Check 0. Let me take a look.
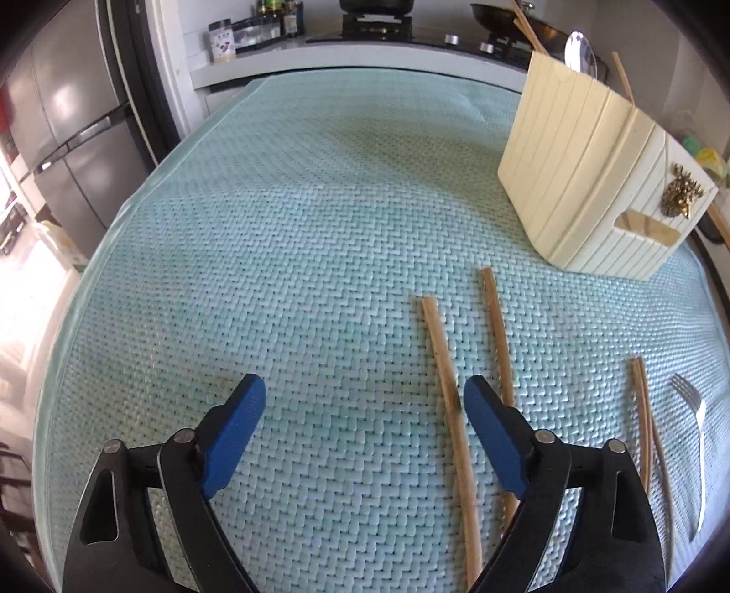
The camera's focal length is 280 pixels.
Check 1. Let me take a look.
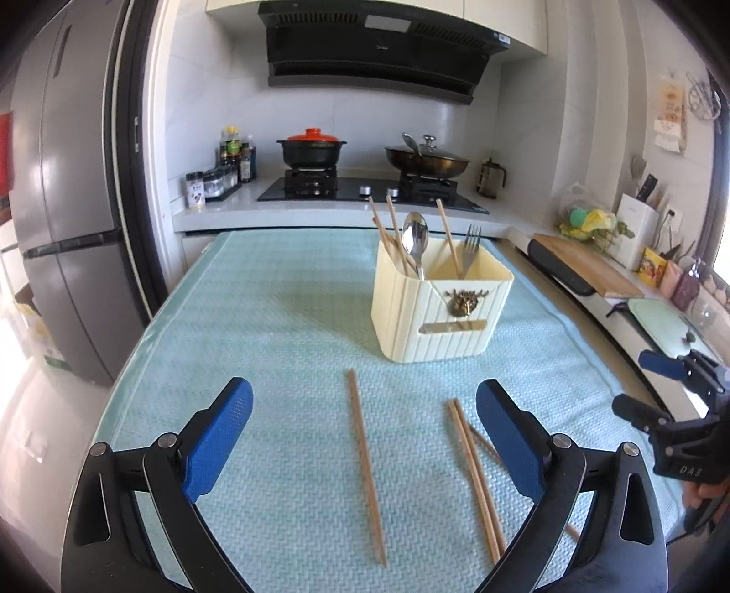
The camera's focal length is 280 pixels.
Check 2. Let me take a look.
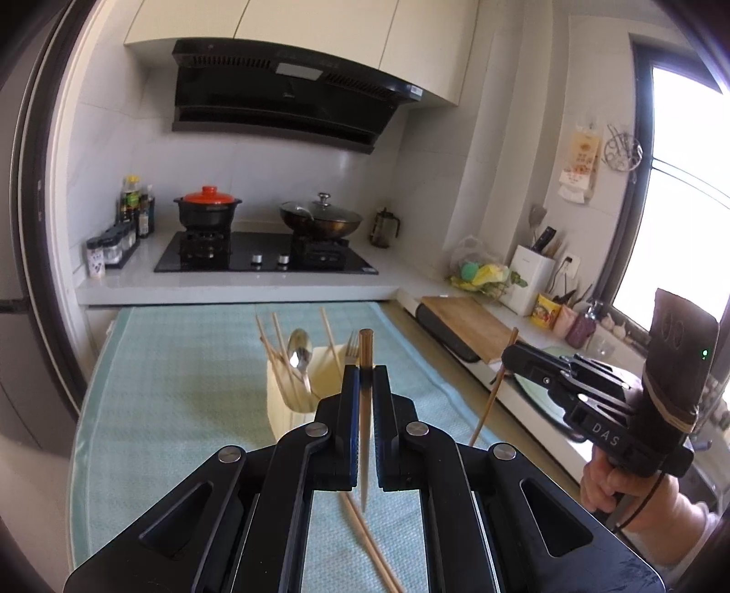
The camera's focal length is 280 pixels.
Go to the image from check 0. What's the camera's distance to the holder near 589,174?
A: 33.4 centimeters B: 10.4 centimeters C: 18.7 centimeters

B

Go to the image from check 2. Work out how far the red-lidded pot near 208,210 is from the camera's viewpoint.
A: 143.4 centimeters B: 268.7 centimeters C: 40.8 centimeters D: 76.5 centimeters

D

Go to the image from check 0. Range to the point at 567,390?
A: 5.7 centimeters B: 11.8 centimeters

B

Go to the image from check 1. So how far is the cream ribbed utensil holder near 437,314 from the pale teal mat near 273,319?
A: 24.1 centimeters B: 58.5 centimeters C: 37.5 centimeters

A

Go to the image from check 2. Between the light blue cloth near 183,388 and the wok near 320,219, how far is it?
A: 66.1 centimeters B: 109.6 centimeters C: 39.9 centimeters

A

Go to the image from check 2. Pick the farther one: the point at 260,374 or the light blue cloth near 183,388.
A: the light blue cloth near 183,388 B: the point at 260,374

B

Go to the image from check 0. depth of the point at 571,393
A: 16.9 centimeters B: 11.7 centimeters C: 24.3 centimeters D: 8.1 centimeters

B

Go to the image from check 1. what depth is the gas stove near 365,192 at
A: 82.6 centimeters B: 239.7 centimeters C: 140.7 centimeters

A

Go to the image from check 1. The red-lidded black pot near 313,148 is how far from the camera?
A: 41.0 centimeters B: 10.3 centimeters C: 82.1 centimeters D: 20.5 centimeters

C

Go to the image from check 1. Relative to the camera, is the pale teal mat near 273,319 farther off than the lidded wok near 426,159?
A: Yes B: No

B

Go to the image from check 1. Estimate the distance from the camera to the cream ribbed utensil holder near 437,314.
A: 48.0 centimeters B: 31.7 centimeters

B

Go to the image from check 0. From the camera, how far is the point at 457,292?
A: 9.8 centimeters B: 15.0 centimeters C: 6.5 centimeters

B

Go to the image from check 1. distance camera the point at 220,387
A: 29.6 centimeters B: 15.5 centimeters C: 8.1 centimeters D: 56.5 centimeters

A

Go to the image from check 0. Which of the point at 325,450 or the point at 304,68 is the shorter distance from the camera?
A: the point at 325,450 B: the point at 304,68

A

